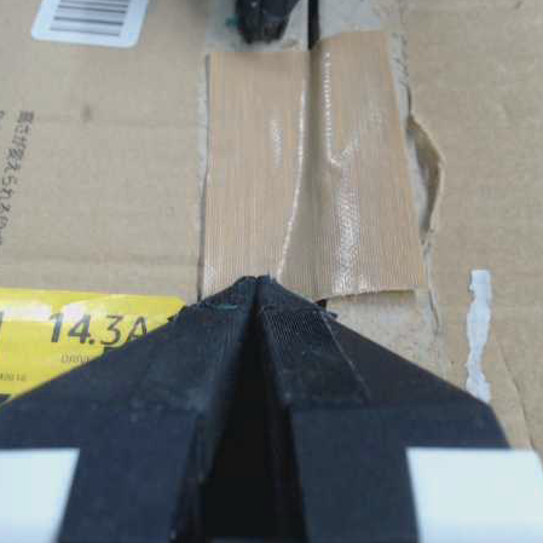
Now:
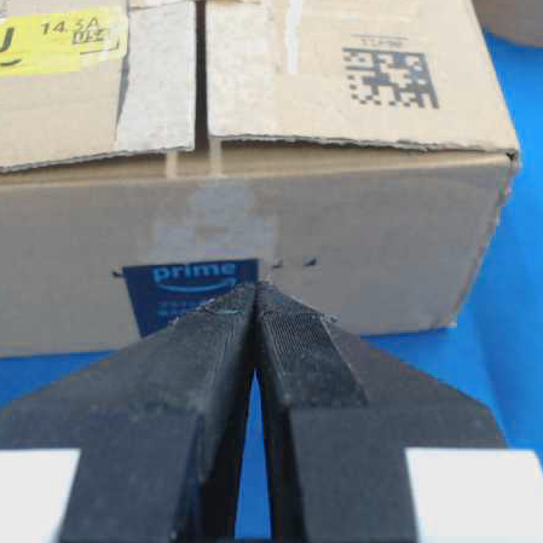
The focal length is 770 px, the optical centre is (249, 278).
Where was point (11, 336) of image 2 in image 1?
out of view
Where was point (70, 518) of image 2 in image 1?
on the gripper
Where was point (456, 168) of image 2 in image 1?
out of view
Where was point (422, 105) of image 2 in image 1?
out of view
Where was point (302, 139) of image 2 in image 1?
out of view
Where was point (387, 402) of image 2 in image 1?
on the gripper
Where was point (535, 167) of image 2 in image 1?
out of view
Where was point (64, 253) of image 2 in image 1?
out of view
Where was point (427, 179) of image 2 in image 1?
out of view
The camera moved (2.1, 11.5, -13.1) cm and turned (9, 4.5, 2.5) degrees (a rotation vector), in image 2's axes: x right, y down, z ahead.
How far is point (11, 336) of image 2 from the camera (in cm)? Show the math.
Same point in image 1: out of view, so can't triangulate
Estimated depth ≈ 29.3 cm
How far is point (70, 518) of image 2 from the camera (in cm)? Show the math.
Same point in image 1: it moves with the camera, so can't triangulate
Estimated depth ≈ 6.2 cm
